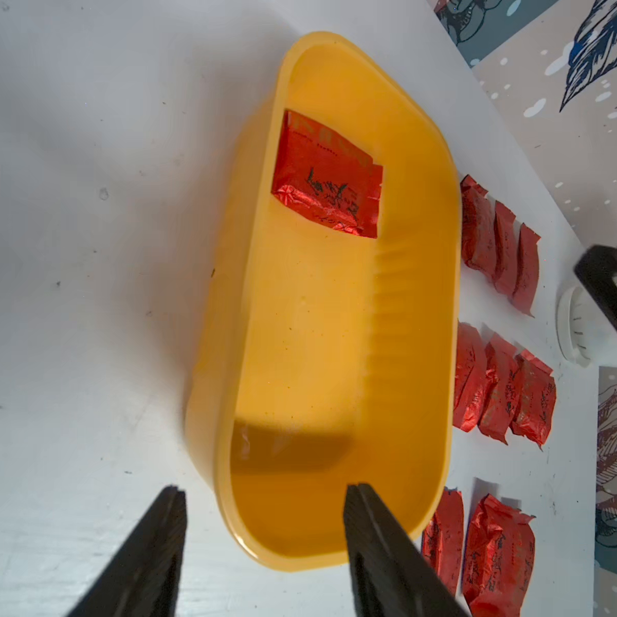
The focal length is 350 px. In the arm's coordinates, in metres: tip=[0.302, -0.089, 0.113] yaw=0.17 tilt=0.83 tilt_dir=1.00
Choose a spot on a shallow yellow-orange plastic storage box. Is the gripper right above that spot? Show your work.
Shallow yellow-orange plastic storage box: pixel (321, 407)
Where the gripper would land: (209, 461)
Offset right in the image ≈ 0.112 m
Offset up in the image ≈ -0.003 m
Image right, in the arm's axes = (cos(yaw), sin(yaw)) = (cos(0.17), sin(0.17)) = (0.986, 0.169)
Image up, in the arm's axes = (-sin(yaw), cos(yaw)) = (-0.169, 0.986)
Move = offset right · image right + offset up · image up = 0.112 · (0.986, 0.169) + (-0.003) · (-0.169, 0.986) = (0.111, 0.016) m
New position = tip + move = (0.302, -0.089) + (0.111, 0.016) = (0.413, -0.073) m
Distance to move = √(0.111² + 0.016²) = 0.112 m
Lined up (within 0.02 m)? 0.112 ≥ 0.02, so no
